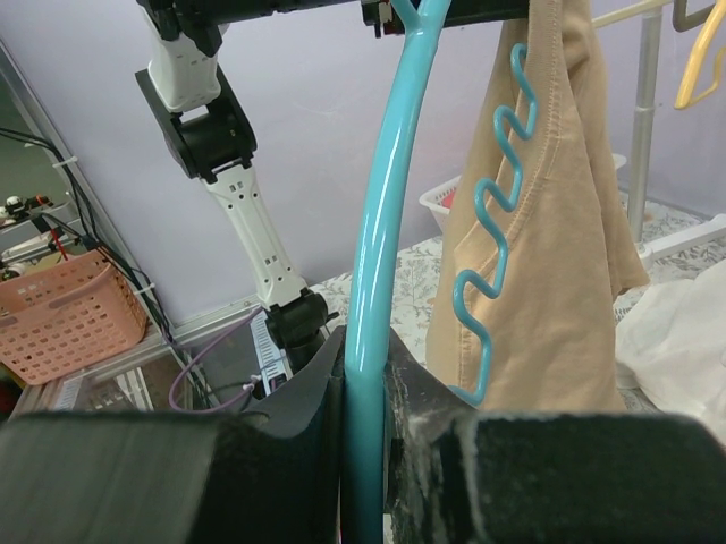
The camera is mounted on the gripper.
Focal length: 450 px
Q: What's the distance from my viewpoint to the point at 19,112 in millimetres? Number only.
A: 683
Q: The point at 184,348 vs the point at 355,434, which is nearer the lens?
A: point at 355,434
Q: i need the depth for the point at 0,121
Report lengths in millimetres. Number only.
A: 679
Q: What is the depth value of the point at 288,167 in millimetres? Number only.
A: 876
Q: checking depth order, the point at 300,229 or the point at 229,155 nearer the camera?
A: point at 229,155
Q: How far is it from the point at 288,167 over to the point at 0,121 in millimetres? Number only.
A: 457
